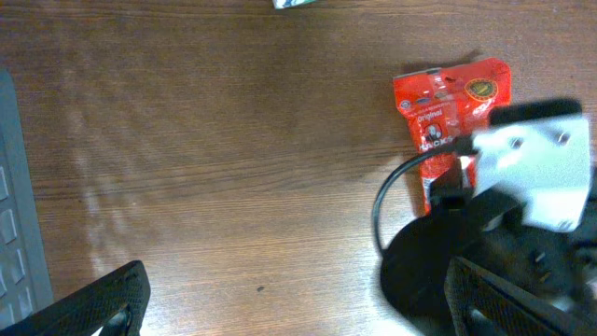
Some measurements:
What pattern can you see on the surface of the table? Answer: The table has a streaky wood-grain pattern.
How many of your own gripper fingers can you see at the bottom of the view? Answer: Two fingers
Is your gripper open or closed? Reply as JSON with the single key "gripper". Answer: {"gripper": "open"}
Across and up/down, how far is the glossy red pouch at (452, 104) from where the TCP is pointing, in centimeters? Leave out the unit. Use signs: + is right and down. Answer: (14.3, -0.3)
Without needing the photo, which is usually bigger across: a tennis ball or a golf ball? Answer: A tennis ball
